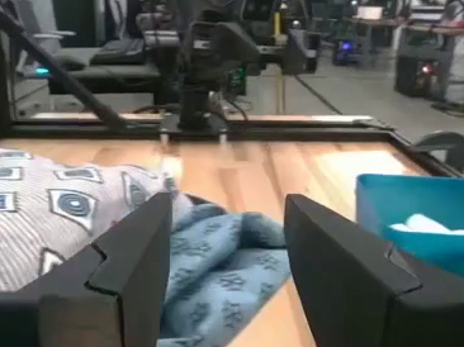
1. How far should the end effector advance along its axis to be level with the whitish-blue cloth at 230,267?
1.3 inches
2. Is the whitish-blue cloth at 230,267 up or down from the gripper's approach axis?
down
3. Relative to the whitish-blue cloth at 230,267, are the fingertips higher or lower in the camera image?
higher
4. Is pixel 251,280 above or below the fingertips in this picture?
below
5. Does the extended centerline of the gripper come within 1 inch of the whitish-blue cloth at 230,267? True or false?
false
